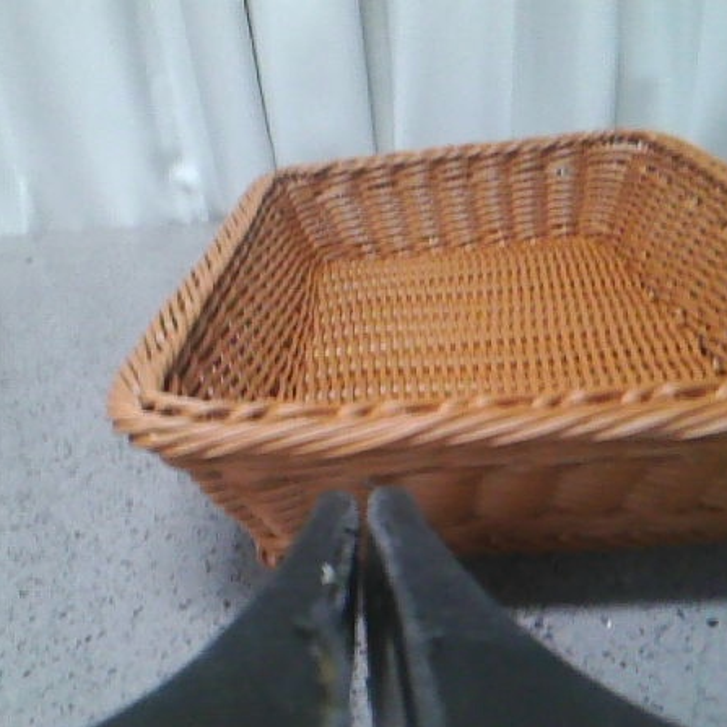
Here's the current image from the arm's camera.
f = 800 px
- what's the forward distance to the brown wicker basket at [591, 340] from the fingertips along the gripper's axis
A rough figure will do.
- 0.23 m along the approach axis.
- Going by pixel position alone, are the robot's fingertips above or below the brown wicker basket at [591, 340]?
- The robot's fingertips appear below the brown wicker basket at [591, 340] in the photo.
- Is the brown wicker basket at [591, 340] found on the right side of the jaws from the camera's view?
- yes
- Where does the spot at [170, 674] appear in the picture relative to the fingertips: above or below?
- In the picture, the spot at [170, 674] is below the fingertips.
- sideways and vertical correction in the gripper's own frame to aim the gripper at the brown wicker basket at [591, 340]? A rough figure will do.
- Shift 0.11 m to the right and 0.04 m down.
